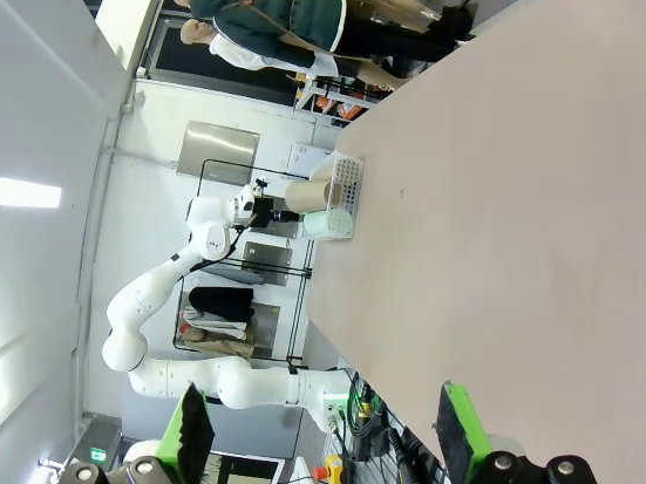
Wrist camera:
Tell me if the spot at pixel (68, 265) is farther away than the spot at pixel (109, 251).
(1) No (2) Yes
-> 1
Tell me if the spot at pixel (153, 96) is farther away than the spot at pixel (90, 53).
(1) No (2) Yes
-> 2
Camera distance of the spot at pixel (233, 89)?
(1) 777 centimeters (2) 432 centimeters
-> 2
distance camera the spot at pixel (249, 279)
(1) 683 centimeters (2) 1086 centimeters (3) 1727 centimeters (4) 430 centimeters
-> 4
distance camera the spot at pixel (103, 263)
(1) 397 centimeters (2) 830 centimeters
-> 1
